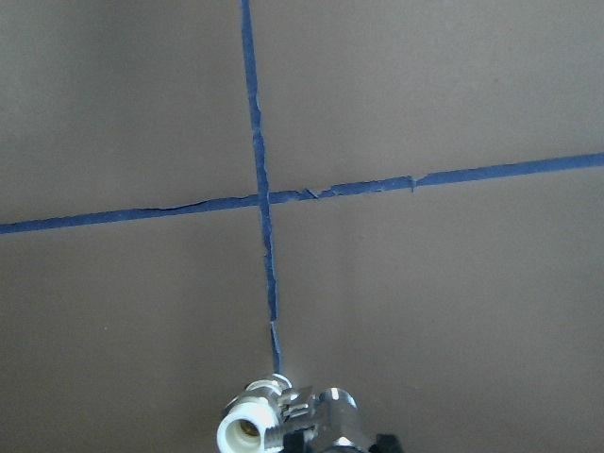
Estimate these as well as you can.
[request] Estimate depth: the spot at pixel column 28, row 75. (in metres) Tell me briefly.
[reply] The spot at pixel column 28, row 75 has a depth from the camera of 0.415 m.
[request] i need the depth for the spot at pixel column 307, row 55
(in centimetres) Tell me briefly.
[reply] The spot at pixel column 307, row 55 sits 37.7 cm from the camera.
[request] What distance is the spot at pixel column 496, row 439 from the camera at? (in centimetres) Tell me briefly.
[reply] The spot at pixel column 496, row 439 appears at a camera distance of 33.0 cm.
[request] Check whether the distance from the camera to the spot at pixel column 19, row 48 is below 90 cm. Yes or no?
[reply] yes
